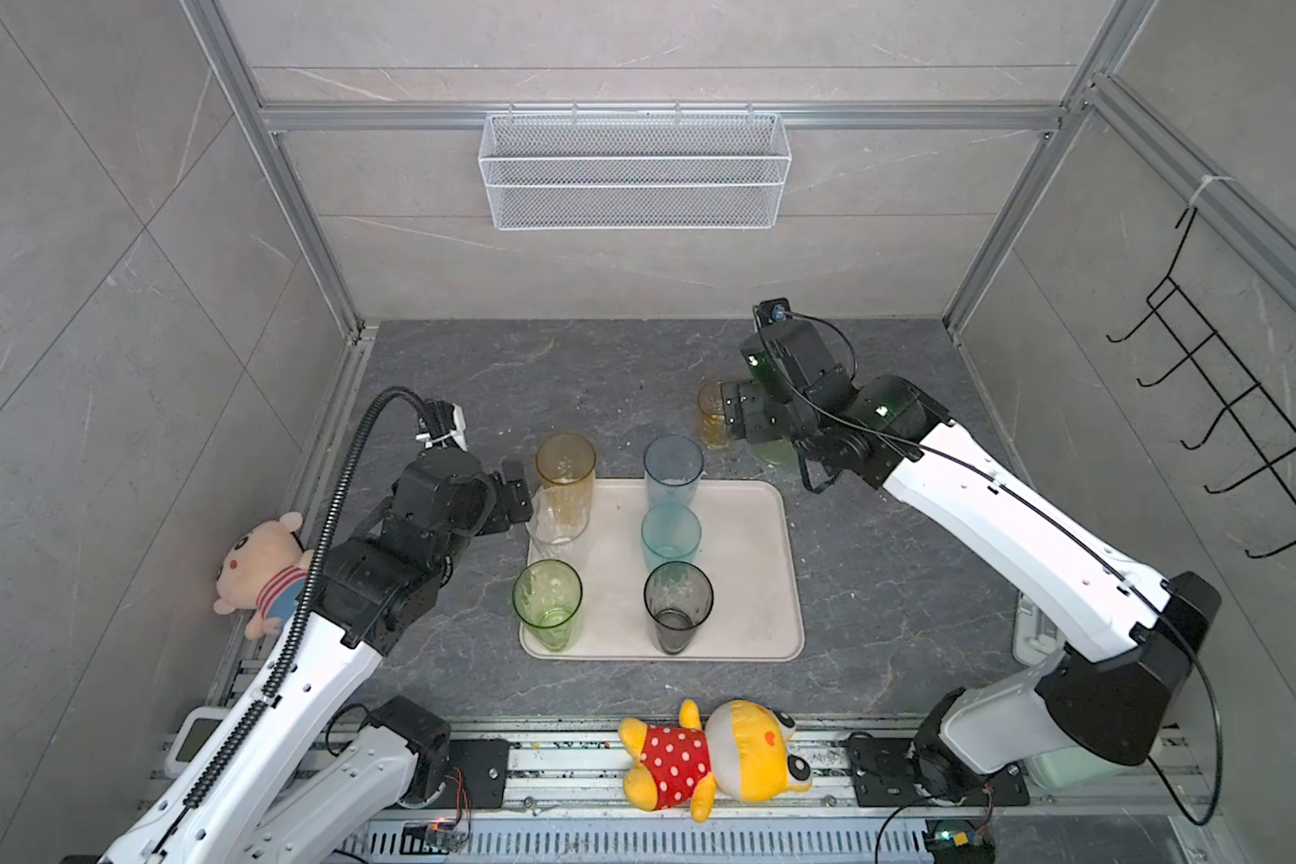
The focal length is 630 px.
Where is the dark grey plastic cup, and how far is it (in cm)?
(679, 596), 71.6 cm
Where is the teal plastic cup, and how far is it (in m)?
(663, 539), 0.916 m
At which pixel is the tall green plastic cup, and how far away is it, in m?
(547, 605), 0.852 m
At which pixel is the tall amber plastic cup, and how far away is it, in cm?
(565, 484), 85.2 cm
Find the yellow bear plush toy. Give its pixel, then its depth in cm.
(746, 751), 69.1 cm
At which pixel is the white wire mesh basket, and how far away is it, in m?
(537, 175), 0.906 m
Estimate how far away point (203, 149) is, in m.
0.851
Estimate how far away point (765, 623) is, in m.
0.860
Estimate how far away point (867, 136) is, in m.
0.992
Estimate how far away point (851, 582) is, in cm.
90.6
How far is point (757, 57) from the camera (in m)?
0.894
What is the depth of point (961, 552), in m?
0.941
